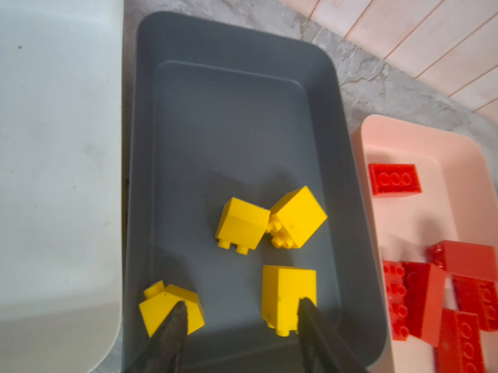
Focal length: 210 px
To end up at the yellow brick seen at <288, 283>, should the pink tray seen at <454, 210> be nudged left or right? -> left
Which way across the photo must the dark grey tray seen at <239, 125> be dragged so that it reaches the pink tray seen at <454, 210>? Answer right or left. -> right
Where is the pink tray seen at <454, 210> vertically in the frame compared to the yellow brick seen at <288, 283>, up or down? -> up
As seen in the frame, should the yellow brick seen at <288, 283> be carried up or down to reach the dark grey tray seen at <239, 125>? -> up
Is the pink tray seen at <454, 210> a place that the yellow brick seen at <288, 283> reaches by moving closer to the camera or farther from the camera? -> farther
